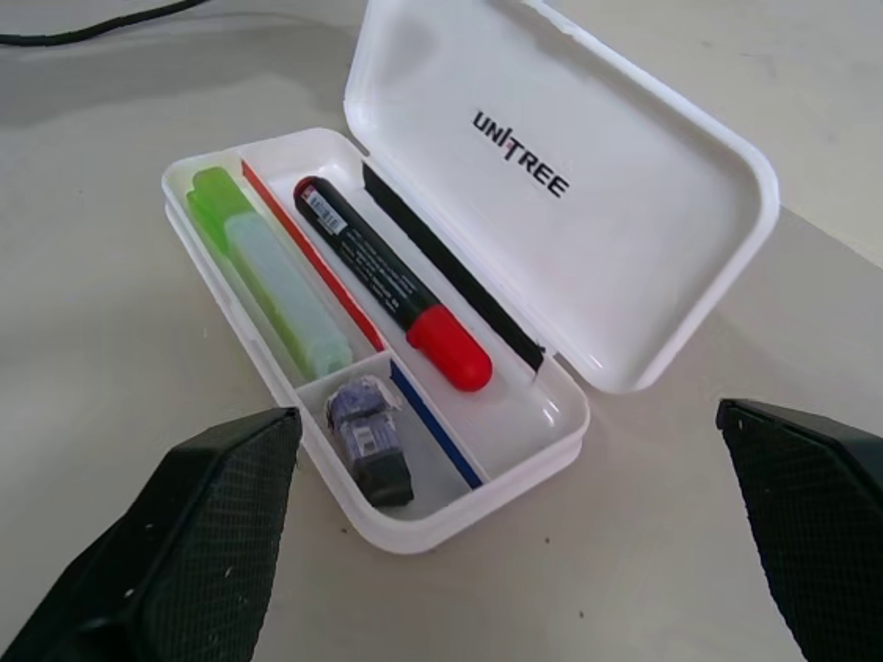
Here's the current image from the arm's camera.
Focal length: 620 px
### After turning the image a quarter turn counterclockwise, would the red marker at (432,328) sit below or above the lime-green marker at (223,212)?
Above

### Which side edge, right or left, would the lime-green marker at (223,212) leave the frame through if it took the shortest horizontal path out?
Left

